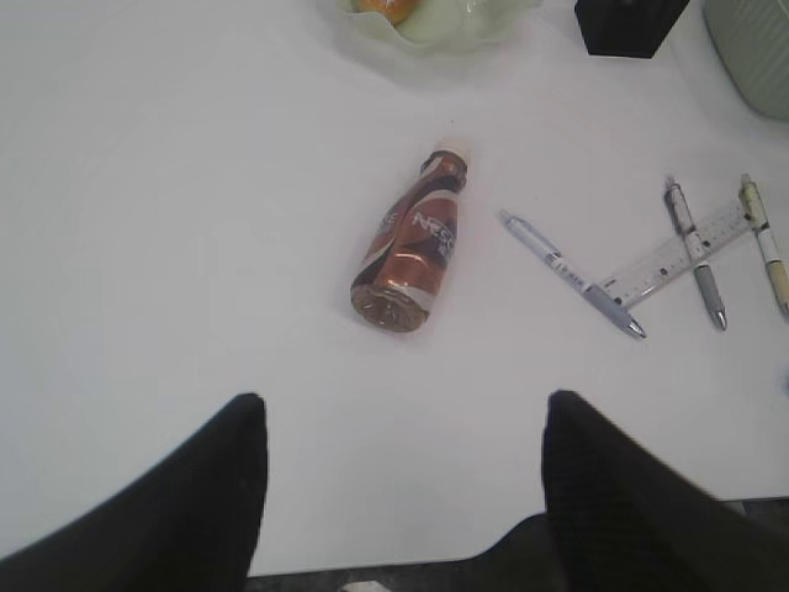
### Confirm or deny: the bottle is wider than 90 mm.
no

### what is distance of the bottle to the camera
398 mm

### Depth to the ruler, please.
500 mm

